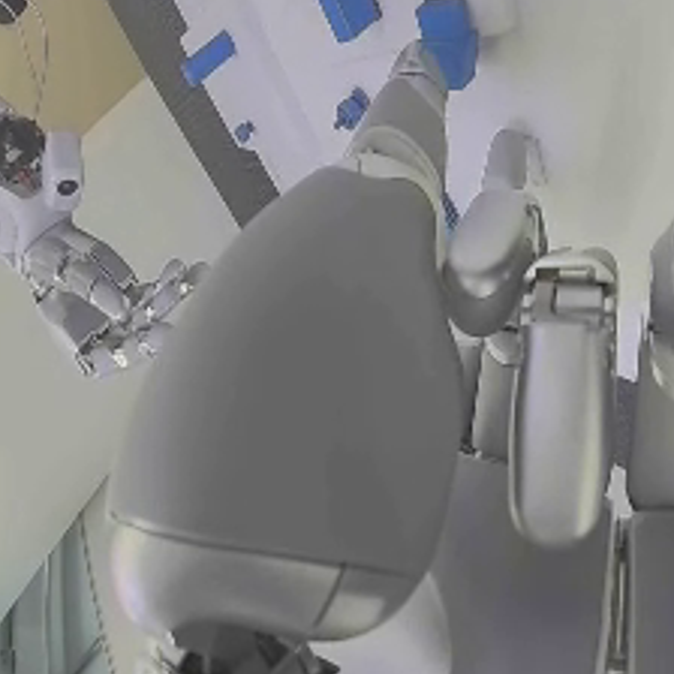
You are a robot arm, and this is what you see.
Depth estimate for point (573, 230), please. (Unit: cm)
Roughly 14.7 cm from the viewpoint.
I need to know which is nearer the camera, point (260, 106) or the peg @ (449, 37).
The peg @ (449, 37) is the nearer one.
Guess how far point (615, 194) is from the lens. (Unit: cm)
It's about 11.9 cm away.
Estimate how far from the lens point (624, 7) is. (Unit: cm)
It's roughly 7.4 cm from the lens.
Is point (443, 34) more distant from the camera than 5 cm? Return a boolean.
True
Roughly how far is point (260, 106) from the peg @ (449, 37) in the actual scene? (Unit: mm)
My estimate is 204 mm.
